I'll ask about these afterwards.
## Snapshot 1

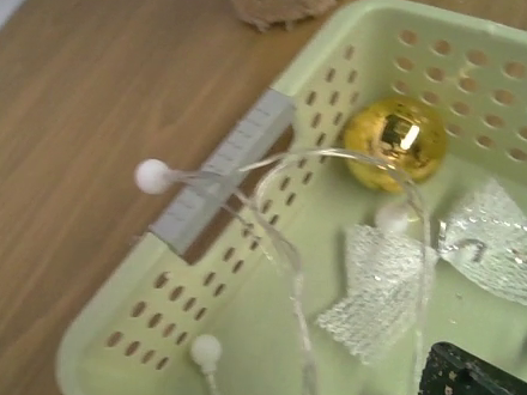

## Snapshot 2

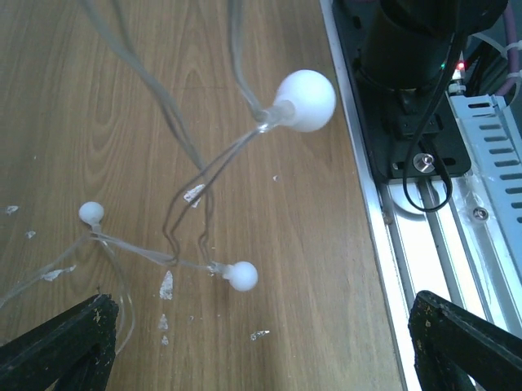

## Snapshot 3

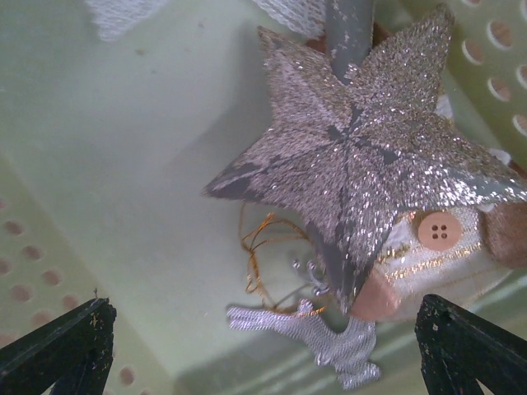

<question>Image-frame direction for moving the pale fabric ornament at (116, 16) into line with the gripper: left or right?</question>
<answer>Right</answer>
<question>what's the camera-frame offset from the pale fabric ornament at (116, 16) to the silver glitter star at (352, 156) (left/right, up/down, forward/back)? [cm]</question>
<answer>8.9 centimetres to the right, then 6.4 centimetres down, then 3.5 centimetres back</answer>
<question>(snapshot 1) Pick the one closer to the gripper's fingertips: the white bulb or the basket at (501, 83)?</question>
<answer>The white bulb</answer>
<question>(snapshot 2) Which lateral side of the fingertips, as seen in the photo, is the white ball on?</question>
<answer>Left</answer>
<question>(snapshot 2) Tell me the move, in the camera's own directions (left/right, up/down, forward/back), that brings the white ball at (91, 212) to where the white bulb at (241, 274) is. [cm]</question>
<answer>10.9 centimetres to the right, then 3.9 centimetres down, then 2.3 centimetres back</answer>
